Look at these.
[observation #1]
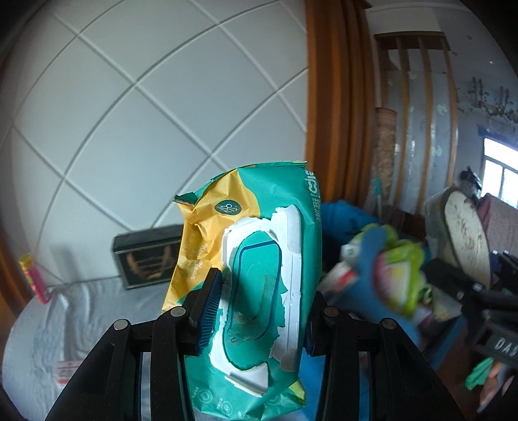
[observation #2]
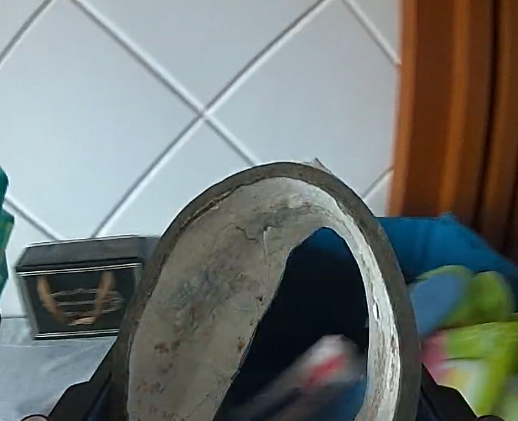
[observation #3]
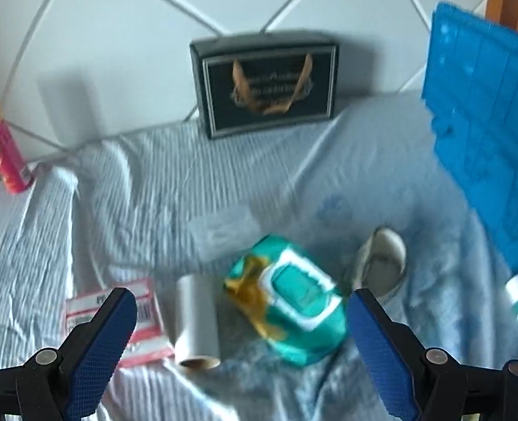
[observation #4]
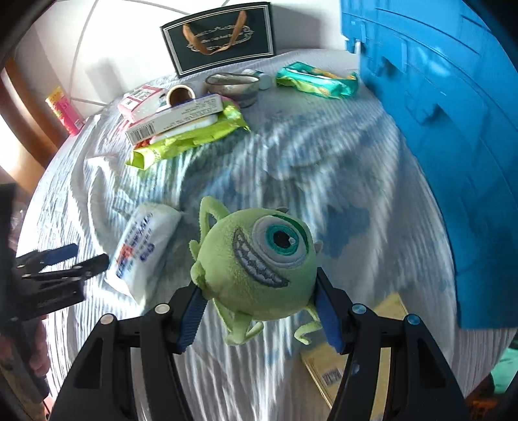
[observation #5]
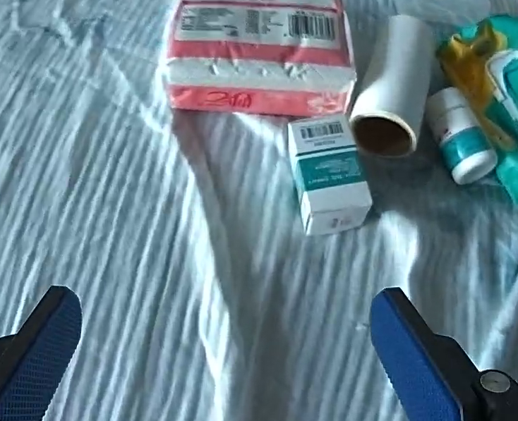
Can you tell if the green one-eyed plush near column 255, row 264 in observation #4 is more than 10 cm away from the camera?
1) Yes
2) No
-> 2
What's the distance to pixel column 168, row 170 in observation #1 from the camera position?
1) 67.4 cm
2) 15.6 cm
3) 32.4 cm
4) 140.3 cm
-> 1
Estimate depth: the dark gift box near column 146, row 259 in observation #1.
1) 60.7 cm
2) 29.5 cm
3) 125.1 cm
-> 1
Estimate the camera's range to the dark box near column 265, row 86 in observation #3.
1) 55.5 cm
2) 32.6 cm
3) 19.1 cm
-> 1
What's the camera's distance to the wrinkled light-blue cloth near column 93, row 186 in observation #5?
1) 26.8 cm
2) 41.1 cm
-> 1
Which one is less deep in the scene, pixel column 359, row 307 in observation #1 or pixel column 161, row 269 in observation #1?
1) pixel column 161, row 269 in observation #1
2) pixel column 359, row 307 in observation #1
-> 2
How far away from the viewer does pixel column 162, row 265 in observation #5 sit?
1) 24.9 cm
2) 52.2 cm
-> 1
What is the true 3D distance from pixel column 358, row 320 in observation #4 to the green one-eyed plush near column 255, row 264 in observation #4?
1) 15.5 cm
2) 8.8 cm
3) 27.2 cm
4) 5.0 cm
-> 4
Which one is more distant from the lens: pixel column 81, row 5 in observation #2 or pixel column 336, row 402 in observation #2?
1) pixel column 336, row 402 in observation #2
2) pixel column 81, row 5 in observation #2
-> 2
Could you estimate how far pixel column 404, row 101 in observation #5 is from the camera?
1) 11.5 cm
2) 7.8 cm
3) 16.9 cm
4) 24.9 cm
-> 4
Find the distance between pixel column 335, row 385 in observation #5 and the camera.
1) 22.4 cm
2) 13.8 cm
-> 1
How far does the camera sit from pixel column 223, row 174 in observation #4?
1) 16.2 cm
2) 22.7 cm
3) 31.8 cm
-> 2
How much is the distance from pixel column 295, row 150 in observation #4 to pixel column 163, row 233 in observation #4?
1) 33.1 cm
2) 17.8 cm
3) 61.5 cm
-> 2
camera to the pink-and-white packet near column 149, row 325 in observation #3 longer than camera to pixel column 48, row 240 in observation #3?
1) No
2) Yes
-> 1
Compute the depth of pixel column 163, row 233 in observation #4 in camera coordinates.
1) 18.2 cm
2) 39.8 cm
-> 1
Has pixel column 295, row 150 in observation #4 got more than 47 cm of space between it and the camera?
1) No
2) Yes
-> 1
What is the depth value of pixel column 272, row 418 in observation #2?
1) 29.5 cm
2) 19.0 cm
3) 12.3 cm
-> 1
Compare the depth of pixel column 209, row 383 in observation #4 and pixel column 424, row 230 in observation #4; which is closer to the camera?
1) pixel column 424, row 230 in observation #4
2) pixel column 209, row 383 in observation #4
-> 2
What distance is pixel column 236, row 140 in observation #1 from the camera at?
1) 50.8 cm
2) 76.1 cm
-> 2
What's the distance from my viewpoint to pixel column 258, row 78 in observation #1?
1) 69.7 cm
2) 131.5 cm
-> 1
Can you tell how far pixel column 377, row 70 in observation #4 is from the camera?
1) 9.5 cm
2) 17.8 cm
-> 2
